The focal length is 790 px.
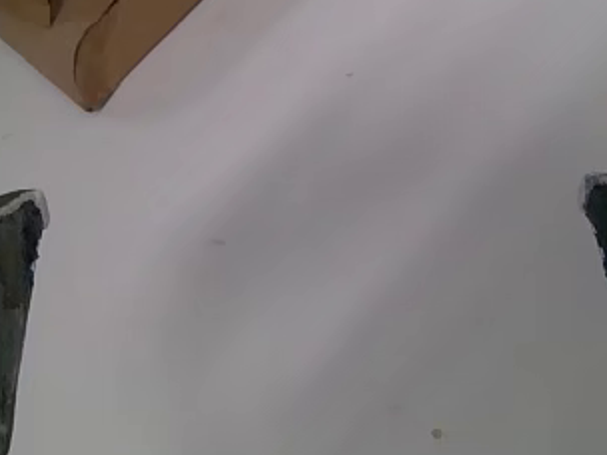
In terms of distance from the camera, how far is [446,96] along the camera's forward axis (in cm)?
17.1

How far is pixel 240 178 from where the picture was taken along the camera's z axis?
0.568 ft

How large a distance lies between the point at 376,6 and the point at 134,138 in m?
0.066

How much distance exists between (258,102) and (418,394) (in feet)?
0.247

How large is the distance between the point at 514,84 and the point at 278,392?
0.268 ft

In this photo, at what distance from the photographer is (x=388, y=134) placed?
0.170 m

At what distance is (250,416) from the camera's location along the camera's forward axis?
15.2 cm

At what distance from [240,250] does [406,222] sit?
0.035 m

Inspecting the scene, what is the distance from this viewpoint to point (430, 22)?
180mm

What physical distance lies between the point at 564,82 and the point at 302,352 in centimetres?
7.9

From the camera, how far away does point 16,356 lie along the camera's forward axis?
0.092 m

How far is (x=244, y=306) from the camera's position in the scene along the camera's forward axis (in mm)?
161

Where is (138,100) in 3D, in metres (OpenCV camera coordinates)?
(-0.040, -0.031, 0.187)

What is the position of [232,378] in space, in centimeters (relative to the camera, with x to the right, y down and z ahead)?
(-1.4, 3.0, 15.5)

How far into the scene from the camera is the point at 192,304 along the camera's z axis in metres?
0.163

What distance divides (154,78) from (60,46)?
0.024 m

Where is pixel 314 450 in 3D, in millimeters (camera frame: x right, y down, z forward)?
(2, 41, 147)

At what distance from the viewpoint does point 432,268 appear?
15.6 centimetres
